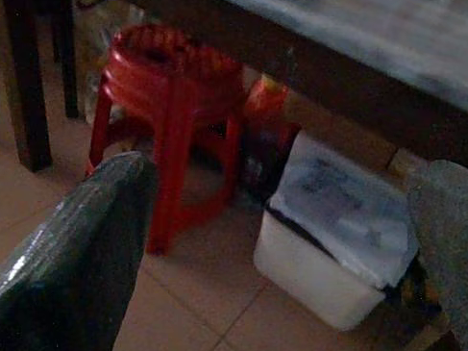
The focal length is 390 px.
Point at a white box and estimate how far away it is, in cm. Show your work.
Position in the image: (329, 289)
Edges: (258, 239), (365, 316)
Span in the image = √((365 − 258)² + (316 − 239)²) = 132 px
True span ≈ 28.8 cm
Distance = focal length × true span ÷ span in the image = 390 × 28.8 ÷ 132 = 85.1 cm
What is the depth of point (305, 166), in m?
0.942
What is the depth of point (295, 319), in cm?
92.1
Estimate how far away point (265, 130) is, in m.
1.092
